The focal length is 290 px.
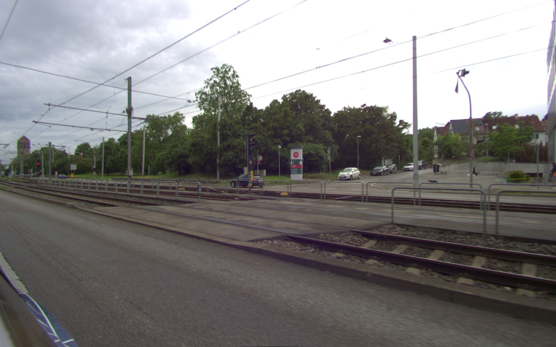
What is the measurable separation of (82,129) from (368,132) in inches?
1771

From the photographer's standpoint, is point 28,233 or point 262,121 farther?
point 262,121

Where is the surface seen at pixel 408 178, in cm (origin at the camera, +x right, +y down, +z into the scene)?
(1771, 78, 3800)

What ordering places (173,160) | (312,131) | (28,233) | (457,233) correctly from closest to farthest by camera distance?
(457,233)
(28,233)
(173,160)
(312,131)

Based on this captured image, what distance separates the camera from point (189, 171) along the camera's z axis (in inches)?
1953

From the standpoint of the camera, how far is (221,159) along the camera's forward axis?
124 feet

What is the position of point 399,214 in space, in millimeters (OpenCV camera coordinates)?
(3908, 1285, 8989)

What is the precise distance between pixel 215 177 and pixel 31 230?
1322 inches

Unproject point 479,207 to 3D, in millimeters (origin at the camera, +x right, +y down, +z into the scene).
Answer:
(8479, 1398, 11872)

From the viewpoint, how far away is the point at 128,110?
1191 inches

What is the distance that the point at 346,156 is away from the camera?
58.0 meters

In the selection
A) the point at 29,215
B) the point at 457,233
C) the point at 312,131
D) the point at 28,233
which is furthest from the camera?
the point at 312,131

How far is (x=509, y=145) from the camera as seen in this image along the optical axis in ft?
179

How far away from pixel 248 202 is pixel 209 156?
2705 centimetres

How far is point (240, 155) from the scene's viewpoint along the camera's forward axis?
1465 inches

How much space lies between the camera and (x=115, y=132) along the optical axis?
29.1 metres

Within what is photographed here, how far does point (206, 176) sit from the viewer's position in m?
43.8

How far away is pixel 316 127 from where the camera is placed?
46301 mm

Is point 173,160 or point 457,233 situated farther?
point 173,160

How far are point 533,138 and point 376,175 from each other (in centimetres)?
4604

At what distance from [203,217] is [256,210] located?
1.98 m

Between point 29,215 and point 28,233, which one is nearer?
point 28,233

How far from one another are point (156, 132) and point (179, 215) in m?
68.1
